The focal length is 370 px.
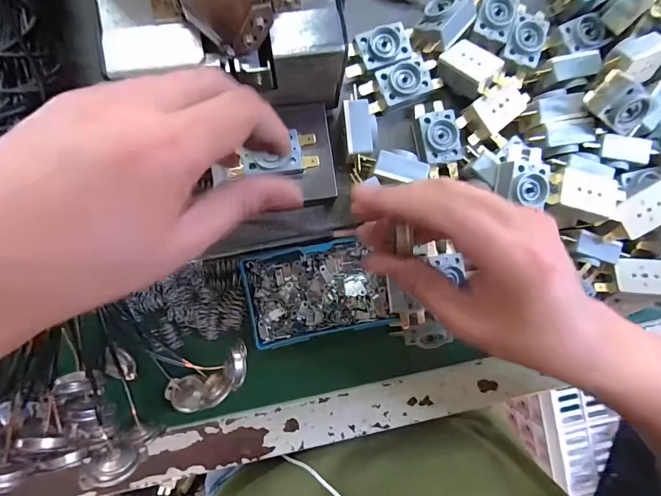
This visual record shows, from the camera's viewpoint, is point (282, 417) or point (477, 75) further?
point (282, 417)

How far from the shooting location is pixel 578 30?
0.27 metres

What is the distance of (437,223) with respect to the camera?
15.5cm

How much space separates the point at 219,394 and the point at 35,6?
0.28 m

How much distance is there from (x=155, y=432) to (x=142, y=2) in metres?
0.28

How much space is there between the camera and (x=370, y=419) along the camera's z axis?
0.30m

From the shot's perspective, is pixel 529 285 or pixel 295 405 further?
pixel 295 405

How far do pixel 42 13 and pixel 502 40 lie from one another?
312 millimetres

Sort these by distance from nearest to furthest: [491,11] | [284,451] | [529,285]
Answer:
[529,285] → [491,11] → [284,451]

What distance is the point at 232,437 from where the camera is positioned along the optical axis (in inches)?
11.46

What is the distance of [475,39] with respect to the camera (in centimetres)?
27.6

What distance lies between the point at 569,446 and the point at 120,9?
70.7 cm

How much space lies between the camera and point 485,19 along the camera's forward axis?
26.6cm

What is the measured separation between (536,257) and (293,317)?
0.596ft

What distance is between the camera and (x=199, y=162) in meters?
0.14

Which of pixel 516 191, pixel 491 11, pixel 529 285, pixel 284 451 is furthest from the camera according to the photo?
pixel 284 451

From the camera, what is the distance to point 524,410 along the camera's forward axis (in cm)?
60.5

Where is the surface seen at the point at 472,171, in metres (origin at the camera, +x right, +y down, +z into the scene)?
(0.099, -0.054, 0.257)

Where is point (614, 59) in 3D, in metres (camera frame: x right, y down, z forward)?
(0.190, -0.126, 0.246)

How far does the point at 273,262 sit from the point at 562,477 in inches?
21.82

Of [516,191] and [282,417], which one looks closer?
[516,191]

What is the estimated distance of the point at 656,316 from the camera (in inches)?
11.68

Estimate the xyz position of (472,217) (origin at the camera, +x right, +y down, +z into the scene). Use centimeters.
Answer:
(6.0, -1.3, 15.3)
